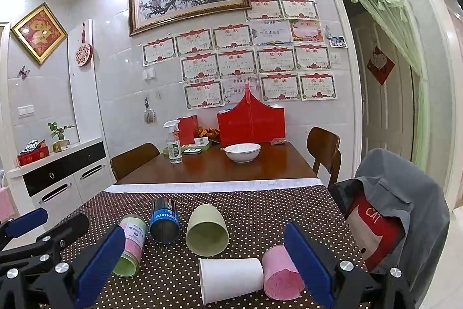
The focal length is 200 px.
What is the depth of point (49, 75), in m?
1.267
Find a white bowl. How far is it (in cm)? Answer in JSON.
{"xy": [247, 152], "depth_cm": 84.2}
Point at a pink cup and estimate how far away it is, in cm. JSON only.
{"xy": [282, 280], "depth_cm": 23.2}
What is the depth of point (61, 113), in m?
1.447
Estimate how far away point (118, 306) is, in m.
0.255
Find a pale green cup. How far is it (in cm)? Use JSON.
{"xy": [207, 234], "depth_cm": 39.0}
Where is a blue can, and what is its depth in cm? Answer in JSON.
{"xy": [163, 228], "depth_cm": 41.5}
